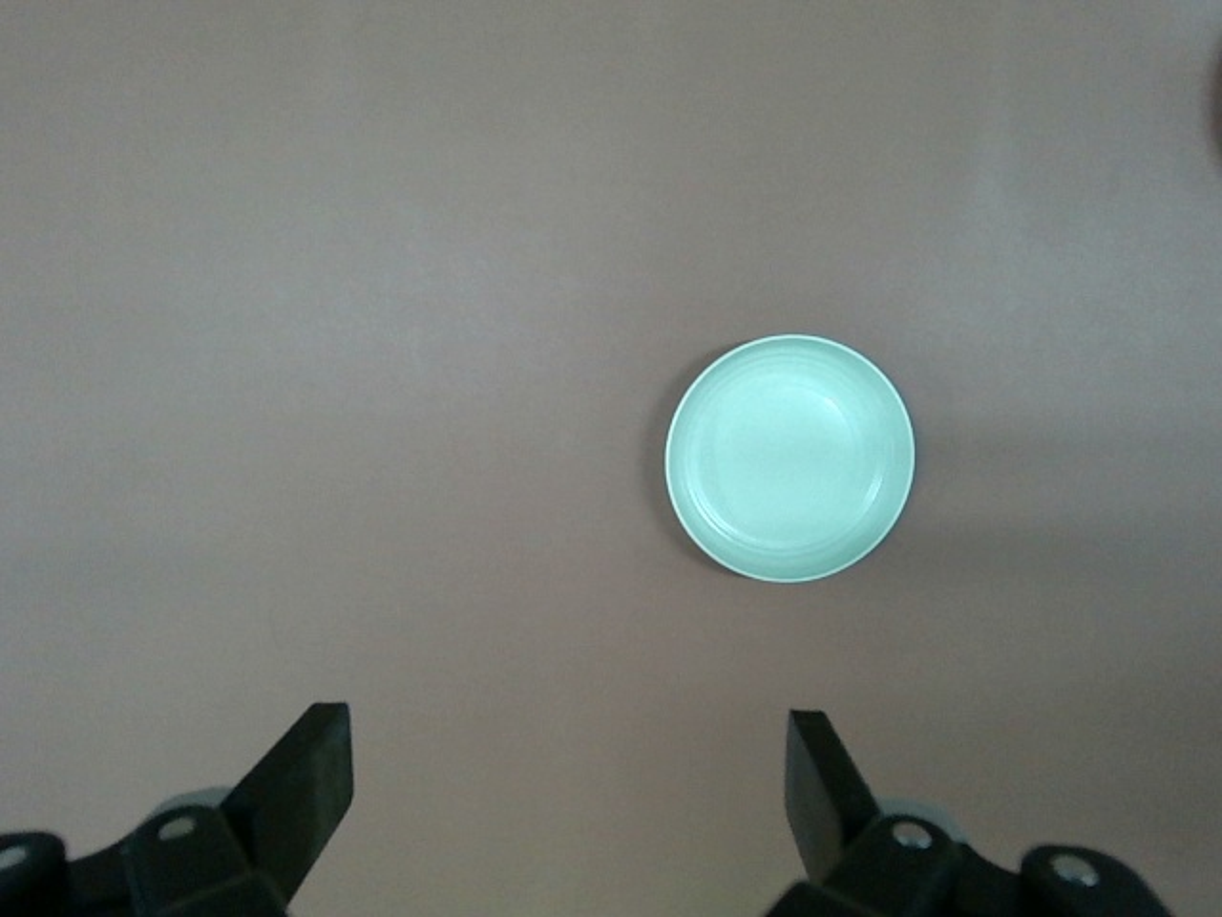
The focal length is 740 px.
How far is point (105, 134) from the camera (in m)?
0.597
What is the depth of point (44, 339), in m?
0.620
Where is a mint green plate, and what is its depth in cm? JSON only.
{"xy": [791, 449], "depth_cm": 61.3}
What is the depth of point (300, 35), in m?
0.584
